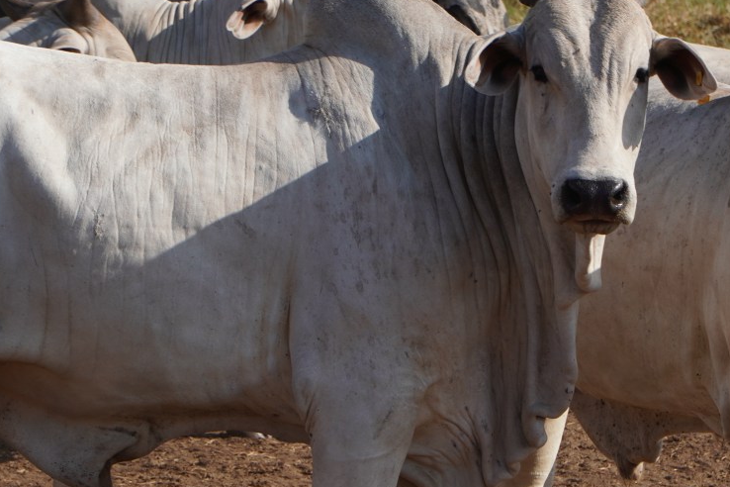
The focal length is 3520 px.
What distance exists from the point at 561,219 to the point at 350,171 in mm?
803

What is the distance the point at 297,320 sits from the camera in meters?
7.98

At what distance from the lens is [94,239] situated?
7800 mm

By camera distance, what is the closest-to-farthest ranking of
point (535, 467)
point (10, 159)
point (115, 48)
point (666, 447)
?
1. point (10, 159)
2. point (535, 467)
3. point (115, 48)
4. point (666, 447)

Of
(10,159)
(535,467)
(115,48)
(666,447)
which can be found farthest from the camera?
(666,447)

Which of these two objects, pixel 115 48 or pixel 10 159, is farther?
pixel 115 48

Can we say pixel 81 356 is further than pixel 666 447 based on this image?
No

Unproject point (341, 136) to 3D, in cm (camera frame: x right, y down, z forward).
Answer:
(-5, -25, 832)

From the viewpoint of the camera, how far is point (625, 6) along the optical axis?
8167 mm

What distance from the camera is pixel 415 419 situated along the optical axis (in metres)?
8.18

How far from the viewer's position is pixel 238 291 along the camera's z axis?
7995 millimetres

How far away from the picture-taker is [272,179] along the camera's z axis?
8.13 metres

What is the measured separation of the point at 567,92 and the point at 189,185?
897mm

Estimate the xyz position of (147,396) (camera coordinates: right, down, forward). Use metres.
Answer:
(-0.50, 0.35, 8.07)

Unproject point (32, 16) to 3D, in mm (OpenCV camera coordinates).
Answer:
(-1223, -834, 12982)

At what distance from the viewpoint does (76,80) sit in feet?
26.6

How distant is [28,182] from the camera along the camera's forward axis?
25.4ft

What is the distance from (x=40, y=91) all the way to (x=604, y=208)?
135 cm

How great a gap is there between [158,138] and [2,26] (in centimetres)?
597

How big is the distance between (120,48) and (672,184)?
3.33 m

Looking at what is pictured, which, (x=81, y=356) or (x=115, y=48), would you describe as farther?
(x=115, y=48)

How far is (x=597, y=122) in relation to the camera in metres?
7.76

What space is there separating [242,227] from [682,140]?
2.48 meters
